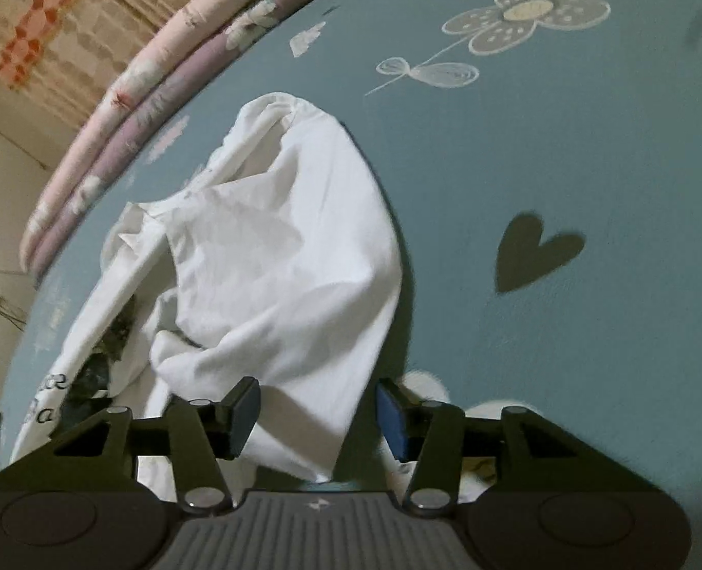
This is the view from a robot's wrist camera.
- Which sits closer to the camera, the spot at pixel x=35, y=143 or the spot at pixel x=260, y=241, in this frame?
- The spot at pixel x=260, y=241
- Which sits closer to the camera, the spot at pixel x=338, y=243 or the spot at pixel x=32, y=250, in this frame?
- The spot at pixel x=338, y=243
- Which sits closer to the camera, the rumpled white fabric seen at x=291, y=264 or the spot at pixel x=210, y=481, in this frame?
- The spot at pixel x=210, y=481
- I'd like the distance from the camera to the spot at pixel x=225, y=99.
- 580 mm
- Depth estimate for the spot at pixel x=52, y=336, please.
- 594 mm
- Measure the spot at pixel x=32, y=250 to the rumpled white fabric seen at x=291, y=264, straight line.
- 1605 mm
